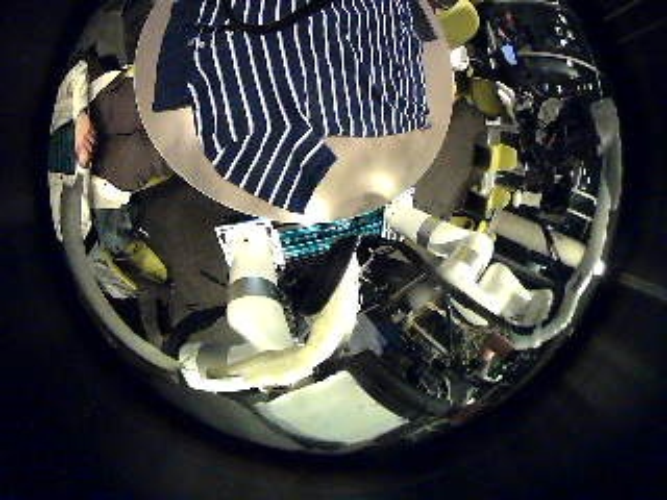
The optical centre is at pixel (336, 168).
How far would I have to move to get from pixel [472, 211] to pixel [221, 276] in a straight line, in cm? 350.7
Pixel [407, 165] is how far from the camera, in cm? 39.8
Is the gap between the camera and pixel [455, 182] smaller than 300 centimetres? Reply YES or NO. YES
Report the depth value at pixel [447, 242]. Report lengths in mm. 314
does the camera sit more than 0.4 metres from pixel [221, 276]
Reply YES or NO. YES
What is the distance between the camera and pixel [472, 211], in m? 2.152
